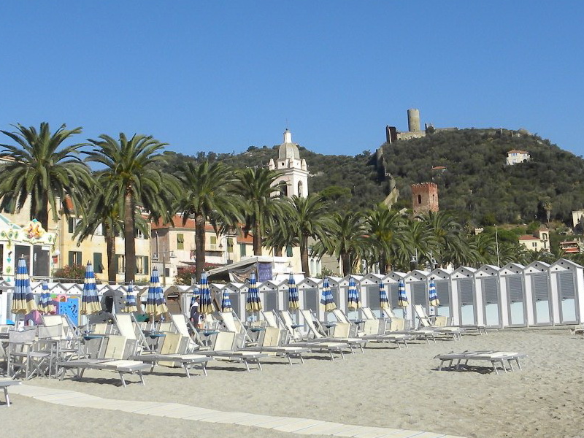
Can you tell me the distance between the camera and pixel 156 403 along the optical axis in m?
9.42

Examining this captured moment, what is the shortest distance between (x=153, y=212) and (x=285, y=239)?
29.1 ft

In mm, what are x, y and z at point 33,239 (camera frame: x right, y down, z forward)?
(-10068, 782, 32594)

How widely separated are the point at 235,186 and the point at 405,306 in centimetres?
1292

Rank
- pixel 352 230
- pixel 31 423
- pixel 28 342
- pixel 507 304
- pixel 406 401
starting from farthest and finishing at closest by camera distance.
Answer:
pixel 352 230 → pixel 507 304 → pixel 28 342 → pixel 406 401 → pixel 31 423

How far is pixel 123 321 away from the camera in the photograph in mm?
14806

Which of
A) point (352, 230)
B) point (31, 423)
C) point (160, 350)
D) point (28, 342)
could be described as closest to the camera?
point (31, 423)

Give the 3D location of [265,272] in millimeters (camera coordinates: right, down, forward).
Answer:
(-1170, 2368, 36746)

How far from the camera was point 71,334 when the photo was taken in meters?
15.7

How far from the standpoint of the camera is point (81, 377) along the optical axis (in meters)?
12.3

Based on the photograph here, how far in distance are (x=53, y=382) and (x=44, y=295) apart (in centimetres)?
653

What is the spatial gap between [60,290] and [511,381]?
20541 millimetres

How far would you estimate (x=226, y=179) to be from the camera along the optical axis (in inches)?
1367

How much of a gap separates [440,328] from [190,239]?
42413mm

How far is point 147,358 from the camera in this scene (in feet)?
41.5

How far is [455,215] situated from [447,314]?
30871mm

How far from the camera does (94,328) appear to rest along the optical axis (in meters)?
15.9

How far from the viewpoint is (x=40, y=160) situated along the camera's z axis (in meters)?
31.9

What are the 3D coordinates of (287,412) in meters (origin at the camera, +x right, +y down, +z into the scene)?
(-0.05, 2.04, 8.80)

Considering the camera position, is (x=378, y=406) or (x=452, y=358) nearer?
(x=378, y=406)

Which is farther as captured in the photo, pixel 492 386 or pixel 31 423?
pixel 492 386

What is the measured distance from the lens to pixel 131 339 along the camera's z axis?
41.5ft
